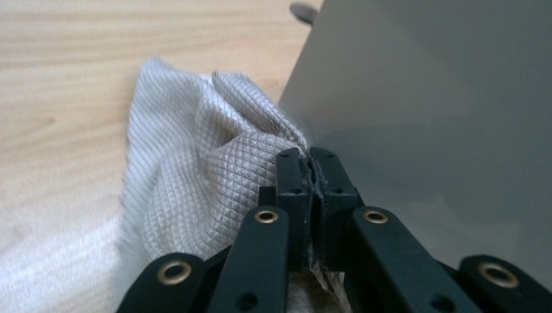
How far is the spot at (x=20, y=290) from me, looking through this camera?
(a) 0.037m (b) 0.210m (c) 0.066m (d) 0.117m
Answer: (d)
Answer this for the image: the pale waffle-weave cloth located at (x=195, y=170) closer to the camera than the spot at (x=139, y=252)?
(a) Yes (b) No
Answer: (b)
Range to the spot at (x=30, y=252)?
(a) 0.060m (b) 0.029m (c) 0.014m (d) 0.125m
Answer: (d)
Which is closest to the camera between the spot at (x=156, y=116) and the spot at (x=207, y=222)?
(a) the spot at (x=207, y=222) (b) the spot at (x=156, y=116)
Answer: (a)
Has the spot at (x=294, y=184) got more than 0.2m of space between it and the camera?
(a) Yes (b) No
Answer: (b)
If you measured straight from the spot at (x=20, y=290) to the pale waffle-weave cloth located at (x=195, y=170) with a ruler, what would you get?
(a) 0.088m (b) 0.157m
Answer: (a)
